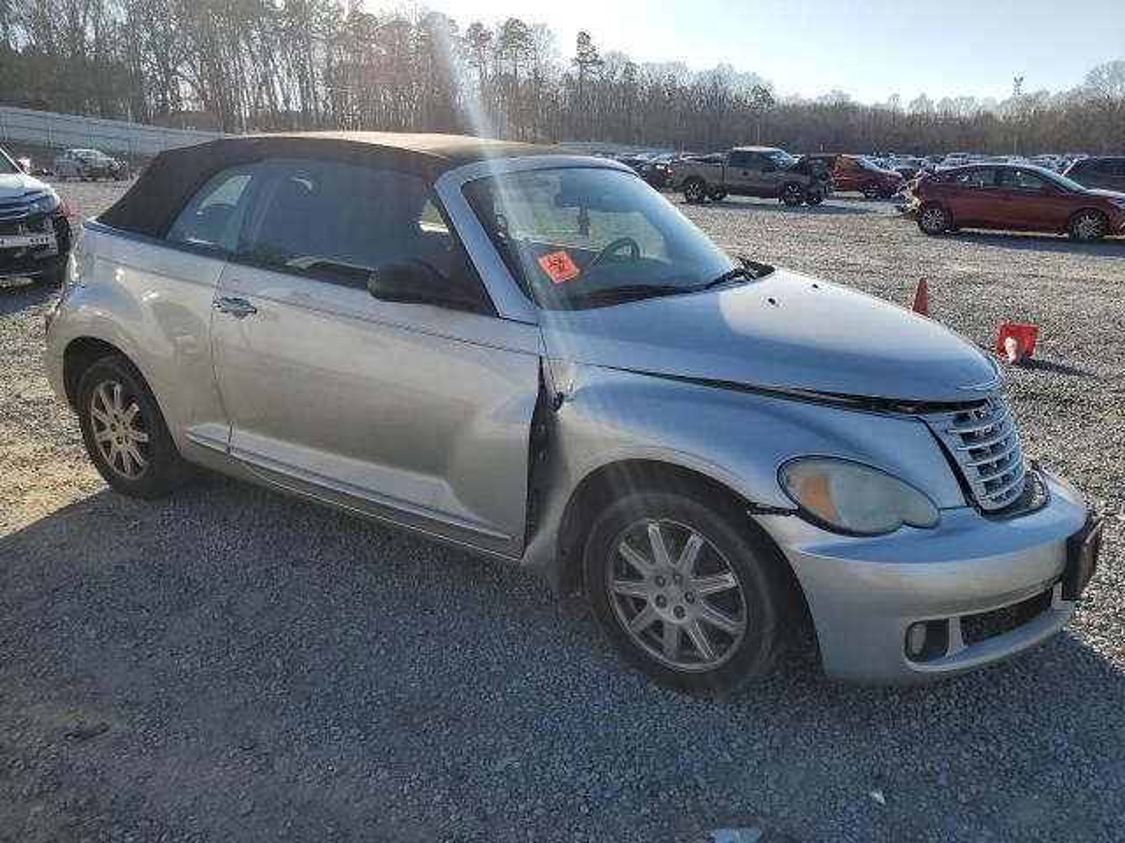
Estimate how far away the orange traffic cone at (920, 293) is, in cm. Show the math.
Opposite edges: (920, 275), (920, 314)
Actual span: about 34.3 cm
Span in pixels = 314 - 275 = 39 px
Focal length: about 880 px
Distance = focal length * actual span / span in pixels = 880 * 34.3 / 39 = 773.9 cm
